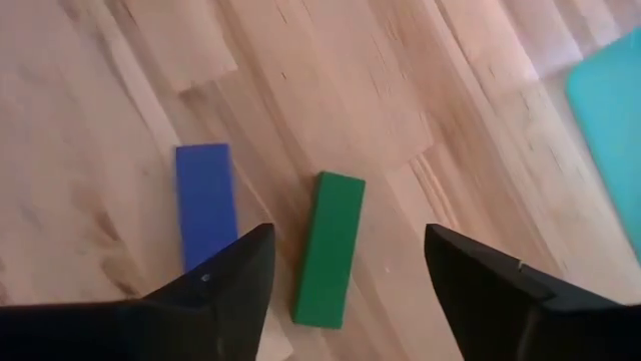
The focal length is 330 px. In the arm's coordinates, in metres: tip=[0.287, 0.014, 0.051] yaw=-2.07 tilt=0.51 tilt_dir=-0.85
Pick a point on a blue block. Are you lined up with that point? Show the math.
Blue block: pixel (205, 206)
Spot straight below the gripper: (329, 231)
Error right in the image ≈ -0.058 m
Error up in the image ≈ 0.012 m
Image right, in the arm's axes = (cos(yaw), sin(yaw)) = (cos(-2.07), sin(-2.07)) = (-0.479, -0.878)
Image up, in the arm's axes = (-sin(yaw), cos(yaw)) = (0.878, -0.479)
Move = error right × image right + error up × image up = -0.058 × (-0.479, -0.878) + 0.012 × (0.878, -0.479) = (0.038, 0.045) m
New position = tip + move = (0.287, 0.014) + (0.038, 0.045) = (0.325, 0.059) m
Length of the move = √(0.038² + 0.045²) = 0.059 m
Lined up (within 0.02 m)? 0.059 ≥ 0.02, so no
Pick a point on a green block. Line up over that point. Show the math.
Green block: pixel (329, 249)
Spot straight below the gripper: (329, 231)
Error right in the image ≈ 0.000 m
Error up in the image ≈ -0.008 m
Image right, in the arm's axes = (cos(yaw), sin(yaw)) = (cos(-2.07), sin(-2.07)) = (-0.479, -0.878)
Image up, in the arm's axes = (-sin(yaw), cos(yaw)) = (0.878, -0.479)
Move = error right × image right + error up × image up = 0.000 × (-0.479, -0.878) + (-0.008) × (0.878, -0.479) = (-0.007, 0.004) m
New position = tip + move = (0.287, 0.014) + (-0.007, 0.004) = (0.280, 0.018) m
Length of the move = √((-0.007)² + 0.004²) = 0.008 m
Lined up before the move (within 0.02 m)? 0.008 < 0.02, so yes
